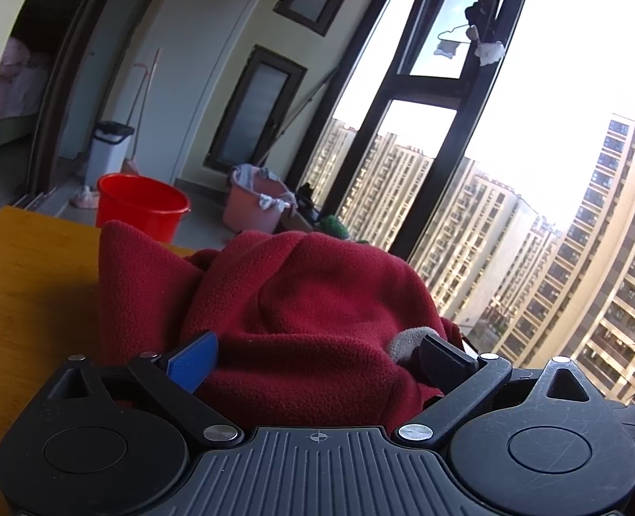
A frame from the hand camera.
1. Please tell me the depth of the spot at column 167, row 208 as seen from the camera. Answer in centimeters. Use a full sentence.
The camera is separated from the spot at column 167, row 208 by 111.3 cm.
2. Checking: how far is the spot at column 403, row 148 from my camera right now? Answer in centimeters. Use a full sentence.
The photo places the spot at column 403, row 148 at a depth of 161.2 cm.
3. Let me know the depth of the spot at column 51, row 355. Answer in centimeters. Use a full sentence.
The estimated depth of the spot at column 51, row 355 from the camera is 13.6 cm.
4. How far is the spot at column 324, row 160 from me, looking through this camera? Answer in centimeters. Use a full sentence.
The distance from the camera to the spot at column 324, row 160 is 226.4 cm.
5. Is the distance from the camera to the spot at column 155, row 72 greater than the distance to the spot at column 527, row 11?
Yes.
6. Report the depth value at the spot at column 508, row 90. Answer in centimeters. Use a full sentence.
The spot at column 508, row 90 has a depth from the camera of 108.5 cm.
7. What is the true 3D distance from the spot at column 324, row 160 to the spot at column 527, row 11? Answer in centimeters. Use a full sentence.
The spot at column 324, row 160 and the spot at column 527, row 11 sit about 165.6 cm from each other.
